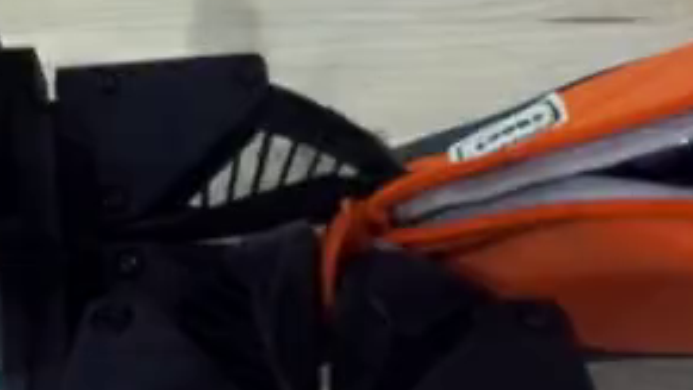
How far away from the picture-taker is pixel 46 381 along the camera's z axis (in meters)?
0.180

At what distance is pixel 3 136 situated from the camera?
0.194 meters

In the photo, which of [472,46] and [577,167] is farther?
[472,46]

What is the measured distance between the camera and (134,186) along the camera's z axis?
20.7cm

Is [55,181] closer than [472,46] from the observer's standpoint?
Yes

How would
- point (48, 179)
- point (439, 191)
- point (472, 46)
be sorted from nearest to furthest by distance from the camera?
point (48, 179) → point (439, 191) → point (472, 46)

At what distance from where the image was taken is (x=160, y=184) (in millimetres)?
208

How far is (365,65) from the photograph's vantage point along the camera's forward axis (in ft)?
1.084

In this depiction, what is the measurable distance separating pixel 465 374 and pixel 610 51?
0.679 ft

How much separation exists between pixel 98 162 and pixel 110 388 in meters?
0.092

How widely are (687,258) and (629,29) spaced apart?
12.4 centimetres

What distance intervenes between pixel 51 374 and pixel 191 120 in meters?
0.069

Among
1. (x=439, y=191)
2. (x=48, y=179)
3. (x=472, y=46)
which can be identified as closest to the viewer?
(x=48, y=179)

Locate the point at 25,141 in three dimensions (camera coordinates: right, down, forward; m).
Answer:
(-0.072, -0.012, 0.194)

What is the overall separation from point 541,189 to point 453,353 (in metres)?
0.095

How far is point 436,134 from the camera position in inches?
11.97

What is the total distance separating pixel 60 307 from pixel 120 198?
0.032 metres

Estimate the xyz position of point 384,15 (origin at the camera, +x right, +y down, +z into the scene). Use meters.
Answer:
(0.014, -0.069, 0.332)

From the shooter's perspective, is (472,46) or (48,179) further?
(472,46)

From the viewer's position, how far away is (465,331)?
0.140m

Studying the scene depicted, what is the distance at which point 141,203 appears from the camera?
0.676ft

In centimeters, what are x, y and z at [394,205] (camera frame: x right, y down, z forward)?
(1.2, 0.3, 21.6)

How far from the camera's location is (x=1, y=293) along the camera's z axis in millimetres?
183
